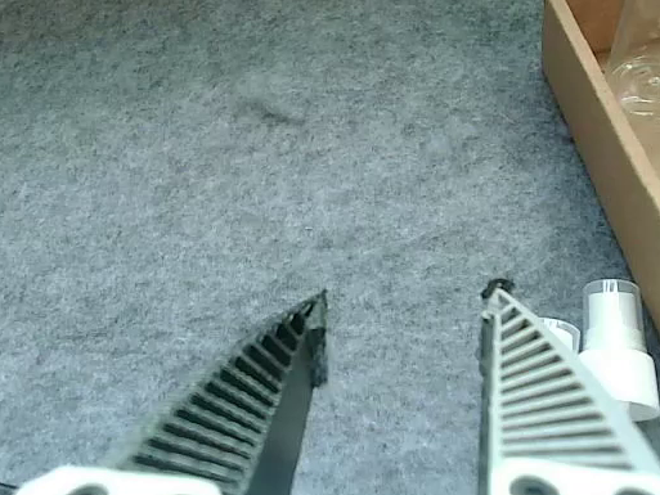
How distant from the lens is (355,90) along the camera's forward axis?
0.272m

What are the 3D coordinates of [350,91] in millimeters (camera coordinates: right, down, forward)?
(10, -74, 272)

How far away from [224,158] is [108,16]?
0.140 m

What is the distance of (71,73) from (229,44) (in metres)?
0.091

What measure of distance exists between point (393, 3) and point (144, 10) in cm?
14.4

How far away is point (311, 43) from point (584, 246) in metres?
0.166

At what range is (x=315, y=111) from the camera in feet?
0.888

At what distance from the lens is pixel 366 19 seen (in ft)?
0.960

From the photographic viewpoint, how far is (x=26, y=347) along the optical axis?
0.243 meters

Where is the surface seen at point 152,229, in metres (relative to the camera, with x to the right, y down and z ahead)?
(-0.078, -0.008, 0.258)

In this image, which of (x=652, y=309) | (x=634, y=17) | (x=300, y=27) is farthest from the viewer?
(x=300, y=27)

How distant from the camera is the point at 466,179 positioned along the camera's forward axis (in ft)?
0.777

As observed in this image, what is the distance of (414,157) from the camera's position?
24.7 centimetres

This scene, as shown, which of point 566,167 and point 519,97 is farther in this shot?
point 519,97

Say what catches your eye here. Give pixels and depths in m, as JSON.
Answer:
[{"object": "box wall", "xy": [627, 162], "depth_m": 0.182}]

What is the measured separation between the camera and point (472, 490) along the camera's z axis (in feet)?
0.606

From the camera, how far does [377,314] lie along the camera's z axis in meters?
0.218
